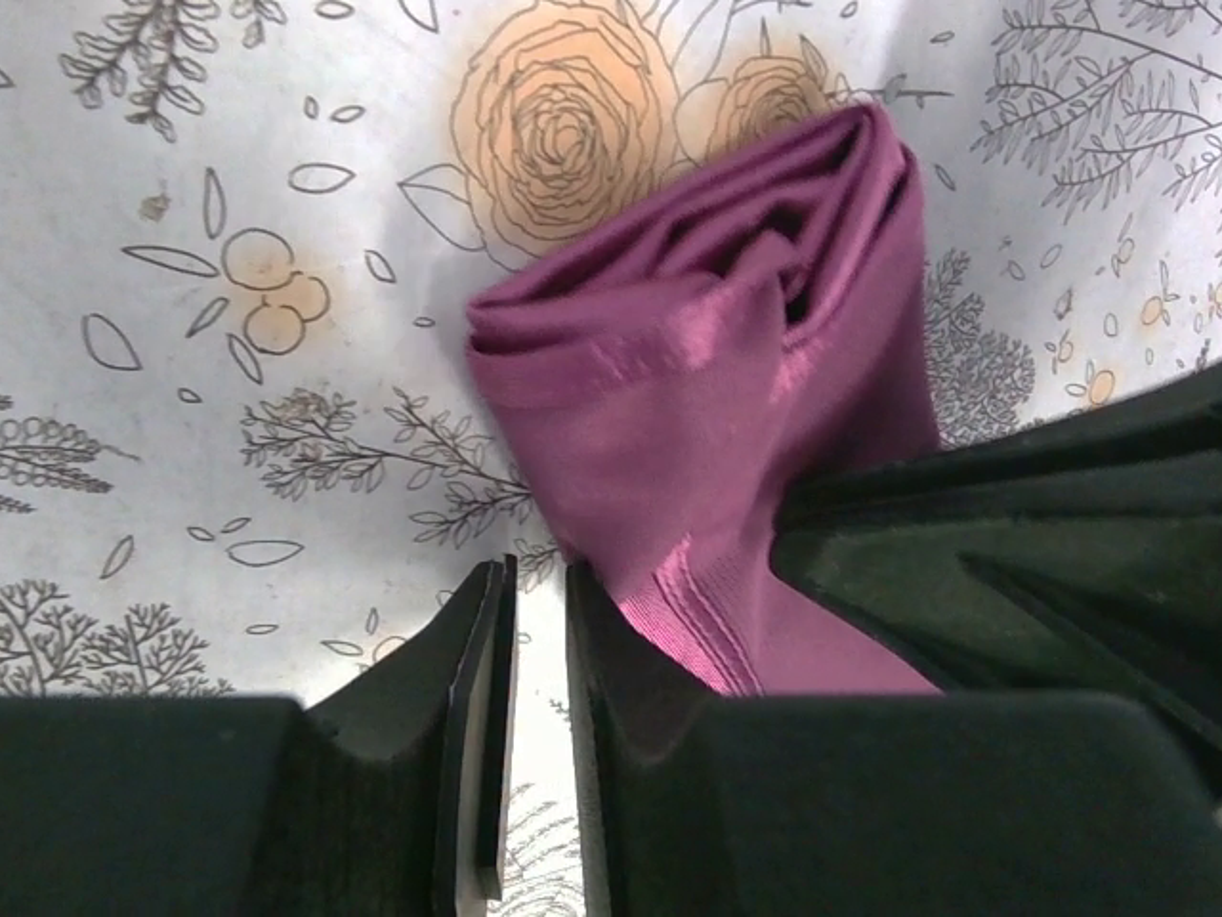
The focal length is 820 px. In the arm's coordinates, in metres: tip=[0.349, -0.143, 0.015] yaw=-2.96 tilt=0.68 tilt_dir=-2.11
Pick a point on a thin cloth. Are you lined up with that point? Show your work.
Thin cloth: at (695, 352)
Going straight down, the gripper lands at: (521, 558)
Offset right in the image ~ 0.017 m
Offset up in the image ~ 0.044 m
Image right, in the arm's axes = (cos(yaw), sin(yaw)) = (cos(-2.96), sin(-2.96)) = (-0.984, -0.181)
Image up, in the arm's axes = (-sin(yaw), cos(yaw)) = (0.181, -0.984)
Move = offset right * image right + offset up * image up = 0.017 * (-0.984, -0.181) + 0.044 * (0.181, -0.984) = (-0.009, -0.046) m
Target = tip + move = (0.349, -0.143) + (-0.009, -0.046) = (0.340, -0.189) m
Distance to move = sqrt((-0.009)**2 + (-0.046)**2) = 0.047 m
Lined up (within 0.02 m)? 0.047 >= 0.02, so no
